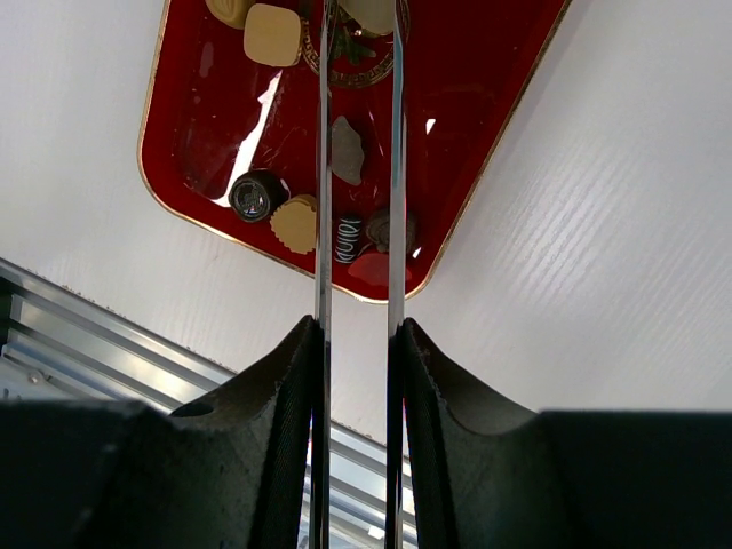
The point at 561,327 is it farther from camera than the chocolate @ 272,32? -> Yes
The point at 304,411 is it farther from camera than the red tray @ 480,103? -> No
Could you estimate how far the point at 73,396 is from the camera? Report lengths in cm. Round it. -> The camera sees the point at 73,396 at a depth of 32 cm.
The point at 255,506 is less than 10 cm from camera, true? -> Yes
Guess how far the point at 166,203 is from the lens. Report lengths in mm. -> The z-distance from the camera to the point at 166,203 is 237 mm.
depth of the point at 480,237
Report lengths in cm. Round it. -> The camera sees the point at 480,237 at a depth of 23 cm.
